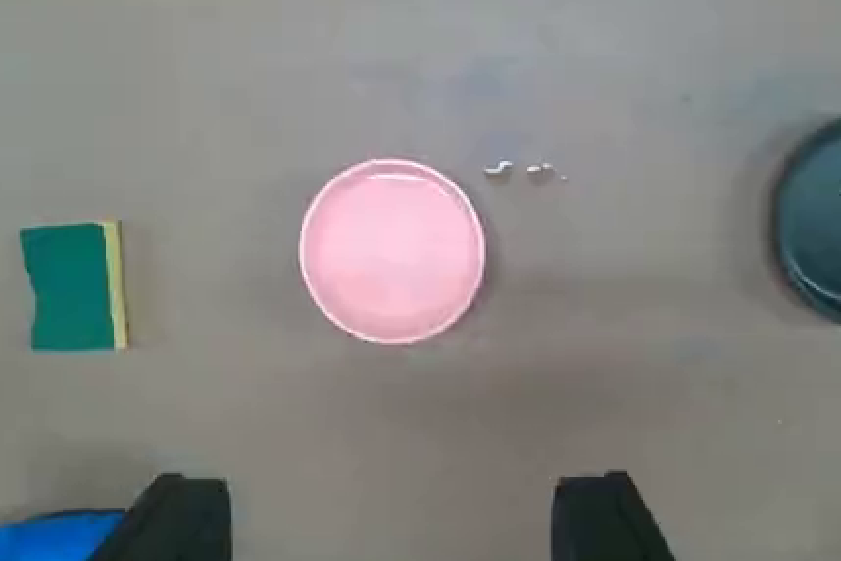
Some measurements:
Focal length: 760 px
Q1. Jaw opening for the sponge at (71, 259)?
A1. 7.2 cm

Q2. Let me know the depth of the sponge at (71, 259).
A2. 60.0 cm

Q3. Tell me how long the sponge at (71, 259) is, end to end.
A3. 10.3 cm

